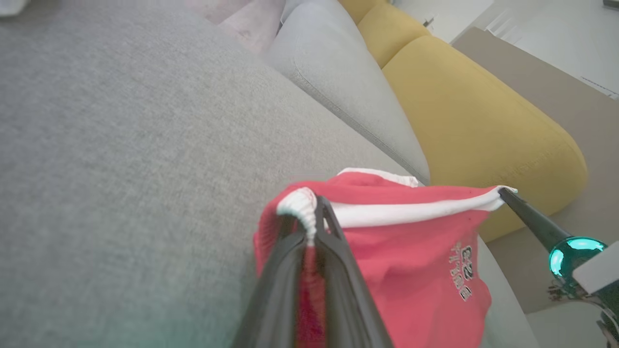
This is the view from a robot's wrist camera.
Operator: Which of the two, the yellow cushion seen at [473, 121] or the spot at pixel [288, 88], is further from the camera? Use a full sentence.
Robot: Between the yellow cushion seen at [473, 121] and the spot at pixel [288, 88], the one lying at greater depth is the yellow cushion seen at [473, 121].
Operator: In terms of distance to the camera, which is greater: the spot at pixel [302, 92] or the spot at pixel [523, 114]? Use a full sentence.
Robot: Checking the spot at pixel [302, 92] against the spot at pixel [523, 114], the farther from the camera turns out to be the spot at pixel [523, 114].
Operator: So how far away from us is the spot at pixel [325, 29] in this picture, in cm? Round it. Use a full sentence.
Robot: The photo places the spot at pixel [325, 29] at a depth of 83 cm.
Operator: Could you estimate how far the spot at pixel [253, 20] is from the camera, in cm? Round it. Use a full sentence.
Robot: From the viewpoint of this photo, the spot at pixel [253, 20] is 146 cm away.
